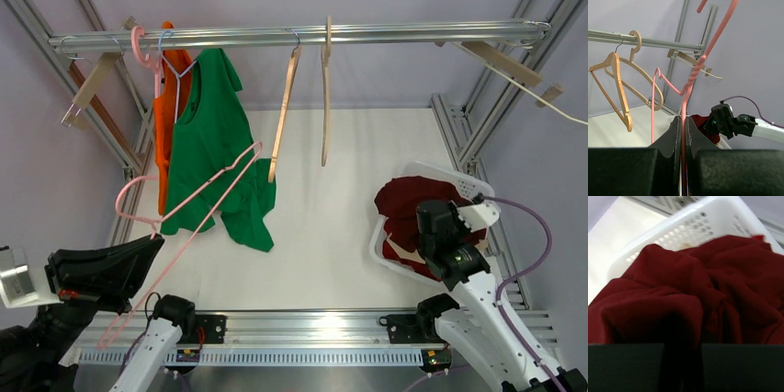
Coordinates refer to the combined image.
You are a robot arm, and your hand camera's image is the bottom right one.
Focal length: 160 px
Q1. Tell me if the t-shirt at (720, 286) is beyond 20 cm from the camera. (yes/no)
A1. No

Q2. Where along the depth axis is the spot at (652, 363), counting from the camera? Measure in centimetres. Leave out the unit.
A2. 3.2

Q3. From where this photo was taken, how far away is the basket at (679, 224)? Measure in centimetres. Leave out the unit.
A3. 27.9

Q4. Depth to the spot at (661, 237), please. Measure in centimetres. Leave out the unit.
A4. 28.8

